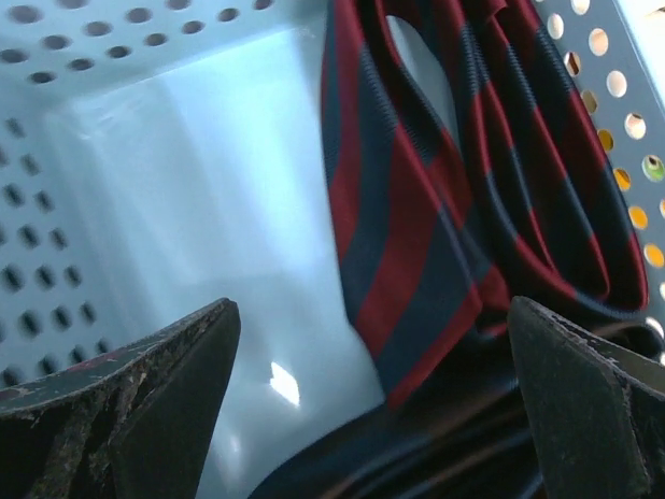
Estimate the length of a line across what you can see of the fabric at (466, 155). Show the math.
Real span ≈ 10.4 cm
Edges: (330, 206), (586, 112)
Span in pixels = √((586 - 330)² + (206 - 112)²) = 273 px
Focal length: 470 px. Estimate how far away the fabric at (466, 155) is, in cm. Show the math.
Distance from the camera = focal length × real span / span in pixels = 470 × 10.4 / 273 = 17.9 cm
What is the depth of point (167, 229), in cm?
19.3
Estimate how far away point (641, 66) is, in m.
0.135
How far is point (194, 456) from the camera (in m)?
0.112
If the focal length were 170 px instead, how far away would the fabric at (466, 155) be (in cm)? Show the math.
Distance from the camera = focal length × real span / span in pixels = 170 × 10.4 / 273 = 6.5 cm
